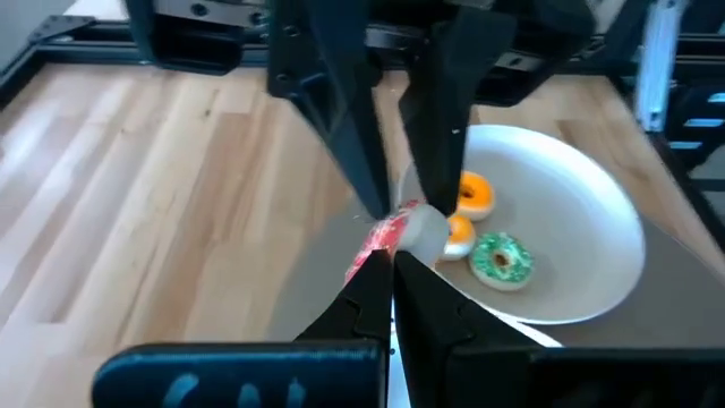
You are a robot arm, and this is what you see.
From the camera's viewpoint, the closer of pixel [460, 52] and the small donut at [406, 230] is the small donut at [406, 230].
The distance of pixel [358, 215] from pixel [278, 246] is about 7.6 centimetres.
The range from the camera to pixel [117, 167] is 36.7 centimetres.
Relative to the camera, pixel [20, 303] sits at a depth of 28.0 centimetres.
